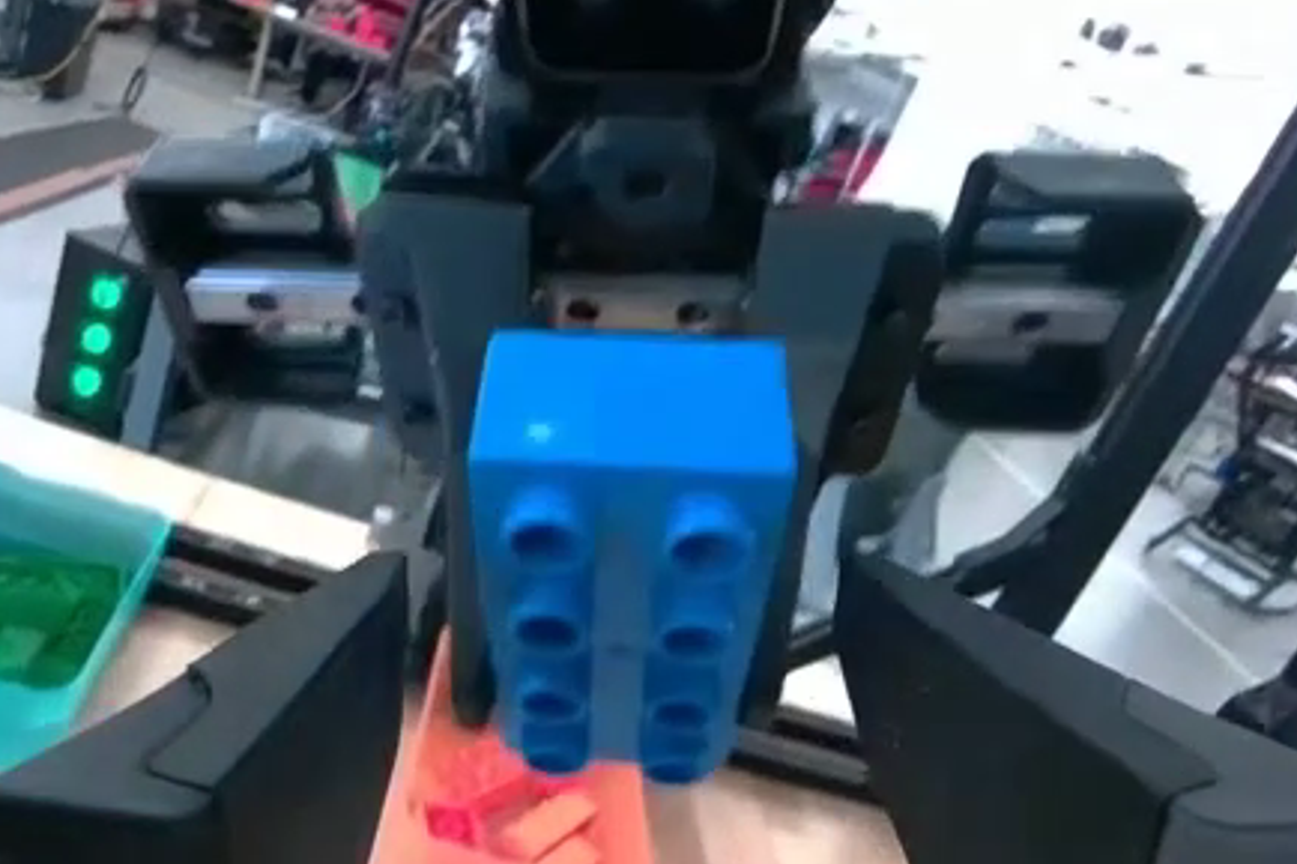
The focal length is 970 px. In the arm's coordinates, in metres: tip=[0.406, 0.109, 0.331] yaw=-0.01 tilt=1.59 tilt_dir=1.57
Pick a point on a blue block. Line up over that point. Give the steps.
Blue block: at (629, 551)
Where the gripper would land: (642, 601)
Offset right in the image ~ -0.004 m
Offset up in the image ~ -0.004 m
Image right, in the arm's axes = (cos(yaw), sin(yaw)) = (cos(-0.01), sin(-0.01)) = (1.000, -0.010)
Image up, in the arm's axes = (-sin(yaw), cos(yaw)) = (0.010, 1.000)
Move = offset right * image right + offset up * image up = -0.004 * (1.000, -0.010) + (-0.004) * (0.010, 1.000) = (-0.004, -0.004) m
Goal = tip + move = (0.406, 0.109) + (-0.004, -0.004) = (0.402, 0.105) m
Distance to move = sqrt((-0.004)**2 + (-0.004)**2) = 0.006 m
Lined up before the move (within 0.02 m)? 0.006 < 0.02, so yes
